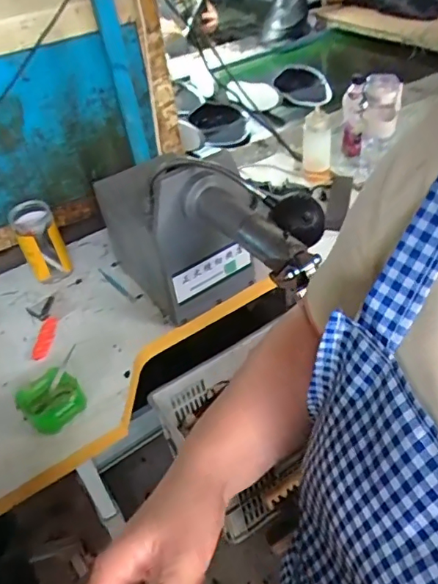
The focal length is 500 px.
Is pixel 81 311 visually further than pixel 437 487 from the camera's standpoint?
Yes

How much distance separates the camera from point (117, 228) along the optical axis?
3.513ft

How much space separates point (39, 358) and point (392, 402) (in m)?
0.842

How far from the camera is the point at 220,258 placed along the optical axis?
96.0 centimetres

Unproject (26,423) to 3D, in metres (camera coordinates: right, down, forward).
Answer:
(-0.329, 0.224, 0.865)

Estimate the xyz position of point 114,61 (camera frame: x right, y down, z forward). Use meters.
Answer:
(-0.241, -0.530, 1.163)

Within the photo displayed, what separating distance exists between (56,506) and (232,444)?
124.8 cm

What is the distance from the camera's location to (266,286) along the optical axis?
3.549 ft

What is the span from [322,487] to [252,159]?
54.18 inches

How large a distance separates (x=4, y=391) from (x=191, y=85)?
5.748 ft

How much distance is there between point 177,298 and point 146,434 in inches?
29.05

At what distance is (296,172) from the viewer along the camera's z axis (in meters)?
1.406

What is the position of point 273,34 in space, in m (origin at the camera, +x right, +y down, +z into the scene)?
(0.285, -1.347, 2.638)

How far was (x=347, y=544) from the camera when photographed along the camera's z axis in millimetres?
264

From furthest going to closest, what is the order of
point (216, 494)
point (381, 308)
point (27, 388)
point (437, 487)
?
point (27, 388)
point (216, 494)
point (381, 308)
point (437, 487)

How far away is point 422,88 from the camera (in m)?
1.828

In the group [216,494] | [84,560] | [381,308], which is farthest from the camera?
[84,560]

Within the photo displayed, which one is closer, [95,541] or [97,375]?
[97,375]

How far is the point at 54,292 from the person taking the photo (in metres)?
1.124

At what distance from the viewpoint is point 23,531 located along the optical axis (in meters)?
1.357

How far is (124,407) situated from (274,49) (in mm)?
2346

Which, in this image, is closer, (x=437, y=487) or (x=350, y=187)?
(x=437, y=487)

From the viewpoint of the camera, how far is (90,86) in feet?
4.008
